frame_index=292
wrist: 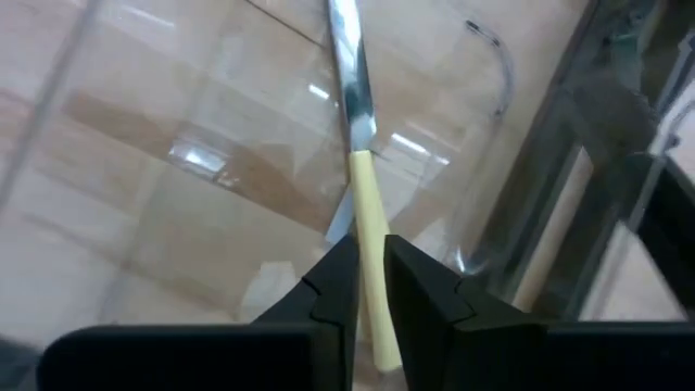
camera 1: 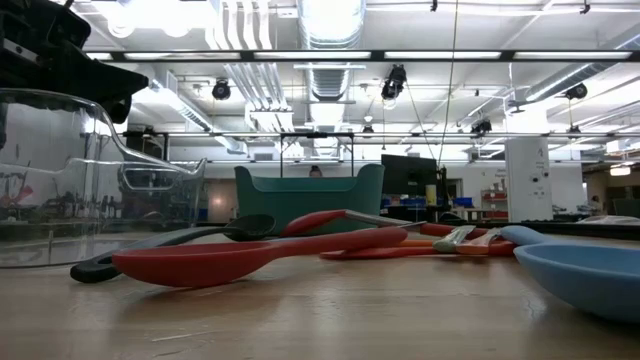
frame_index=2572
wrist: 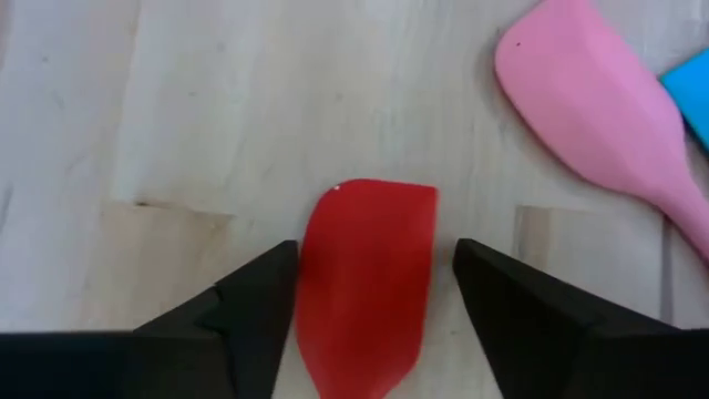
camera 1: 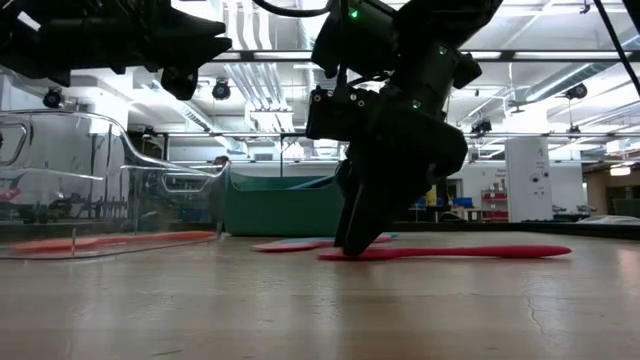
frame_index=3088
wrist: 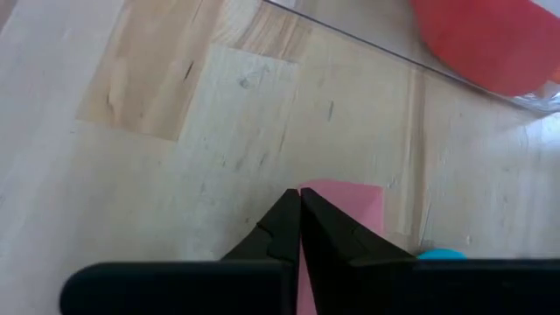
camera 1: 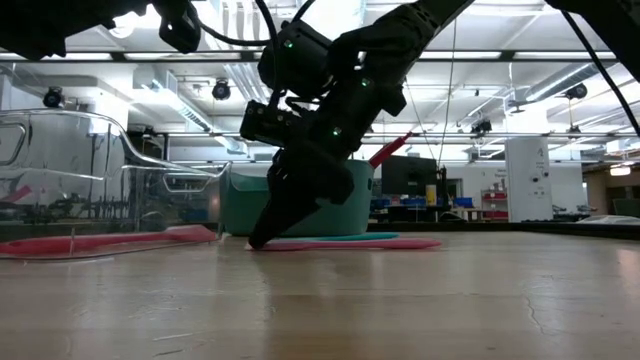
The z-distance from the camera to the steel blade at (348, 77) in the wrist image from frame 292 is 17.4 centimetres.
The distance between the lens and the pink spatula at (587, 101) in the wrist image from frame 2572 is 9.6 centimetres.
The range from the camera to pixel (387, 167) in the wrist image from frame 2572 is 10.0 centimetres.
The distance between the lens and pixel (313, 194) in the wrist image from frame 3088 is 9.9 centimetres.
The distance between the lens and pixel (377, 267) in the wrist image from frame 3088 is 4.4 centimetres.
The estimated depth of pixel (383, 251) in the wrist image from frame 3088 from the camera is 6.1 centimetres.
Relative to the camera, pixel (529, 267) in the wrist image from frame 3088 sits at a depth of 3.5 centimetres.
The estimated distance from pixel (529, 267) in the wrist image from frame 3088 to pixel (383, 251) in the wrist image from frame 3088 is 2.8 centimetres.
